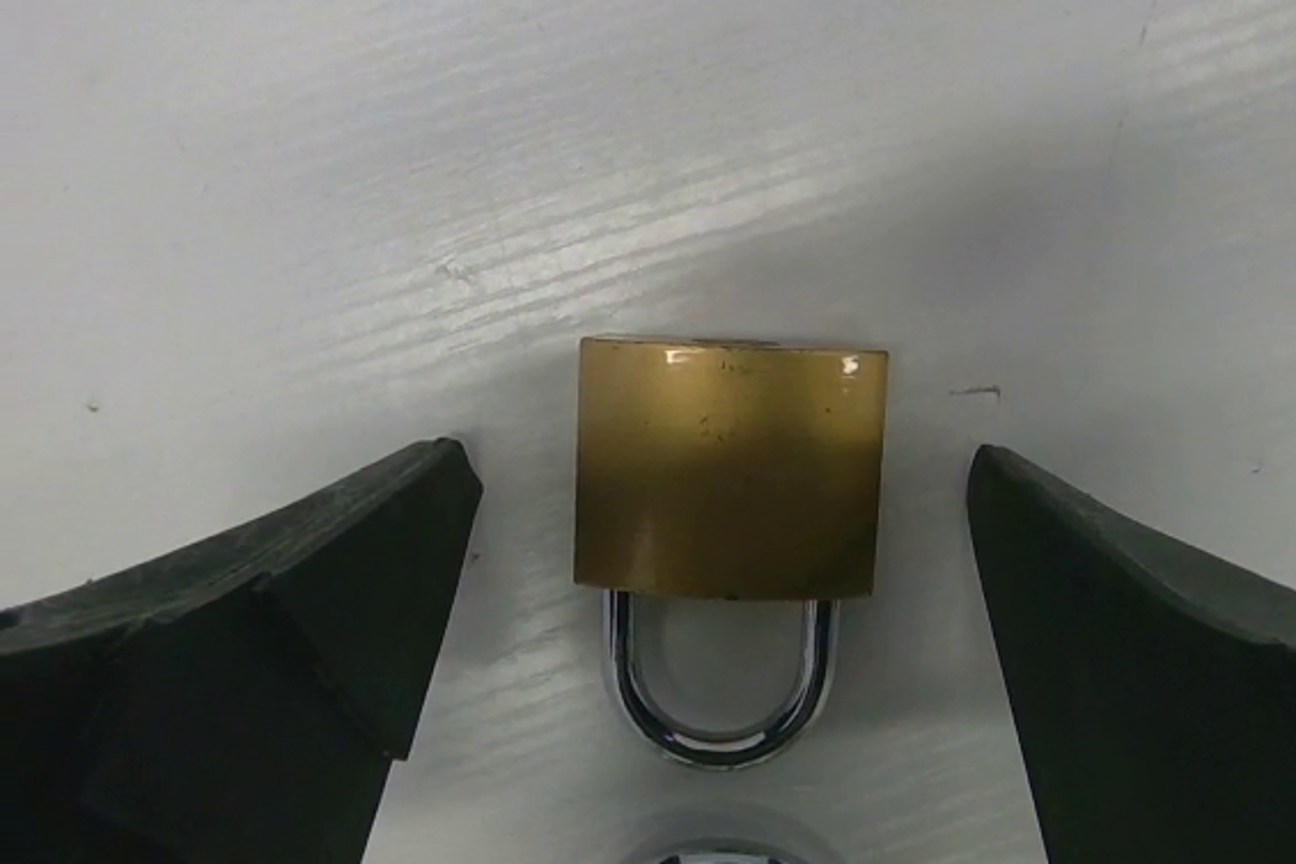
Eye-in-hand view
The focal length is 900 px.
need width of the padlock at [725, 454]
Report lengths in mm. Roughly is fine.
Answer:
The real-world width of the padlock at [725, 454] is close to 48 millimetres.
